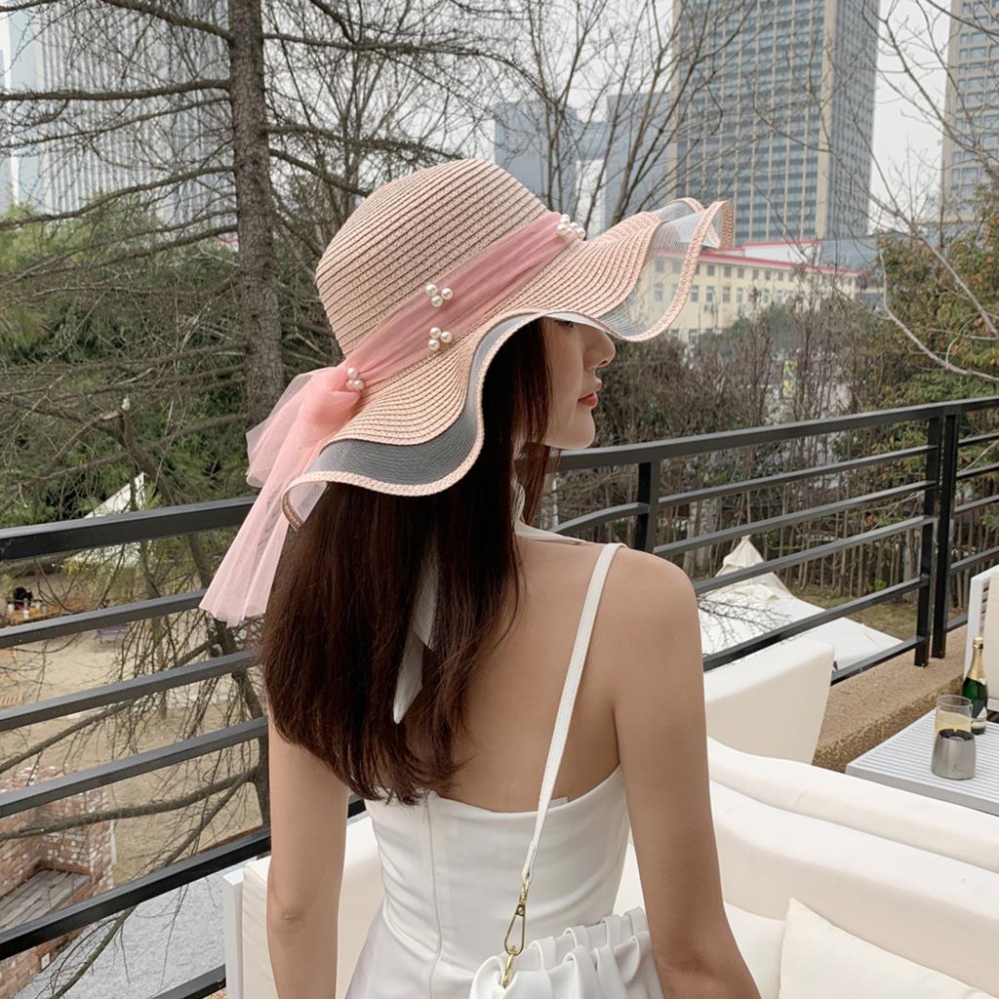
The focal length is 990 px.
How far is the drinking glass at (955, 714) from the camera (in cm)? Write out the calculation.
Opposite edges: (969, 700), (934, 740)
Real size ≈ 12.0 cm
Apparent size = √((969 − 934)² + (740 − 700)²) = 53 px
Depth = focal length × real size / apparent size = 990 × 12.0 / 53 = 224.2 cm
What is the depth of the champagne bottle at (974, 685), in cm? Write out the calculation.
Opposite edges: (976, 637), (976, 734)
Real size ≈ 25.6 cm
Apparent size = 734 − 637 = 97 px
Depth = focal length × real size / apparent size = 990 × 25.6 / 97 = 261.3 cm
